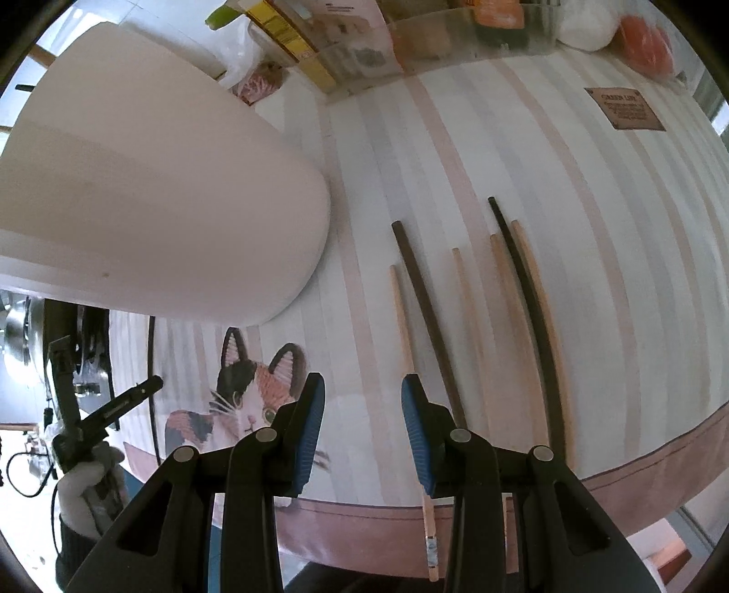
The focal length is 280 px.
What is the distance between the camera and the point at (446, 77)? 16.6 centimetres
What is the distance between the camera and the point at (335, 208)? 19.4 centimetres
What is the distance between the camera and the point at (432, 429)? 8.3 centimetres
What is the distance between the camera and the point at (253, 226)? 13.3 centimetres
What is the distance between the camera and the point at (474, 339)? 15.1 centimetres
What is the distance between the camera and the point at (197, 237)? 11.0 centimetres
